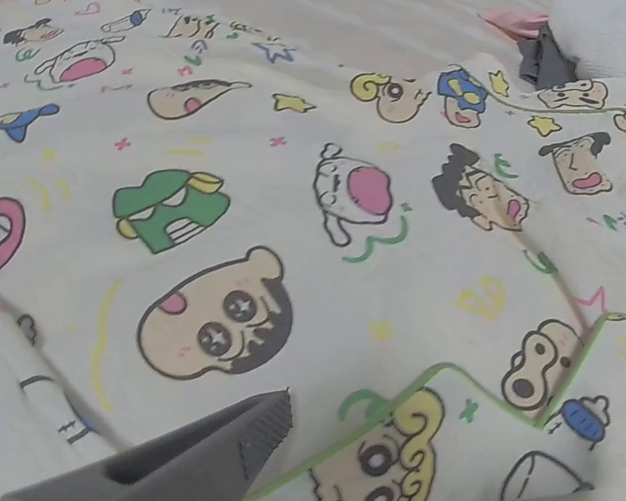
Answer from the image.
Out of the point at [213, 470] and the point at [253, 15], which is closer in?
The point at [213, 470]
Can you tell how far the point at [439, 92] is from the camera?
Approx. 0.205 metres
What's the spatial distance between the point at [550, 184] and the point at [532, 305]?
Approx. 0.066 metres
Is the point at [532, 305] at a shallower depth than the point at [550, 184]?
Yep
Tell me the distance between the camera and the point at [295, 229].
Approx. 0.149 metres
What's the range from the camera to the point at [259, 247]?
Approx. 0.144 metres
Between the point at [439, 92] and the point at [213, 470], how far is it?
Approx. 0.213 metres
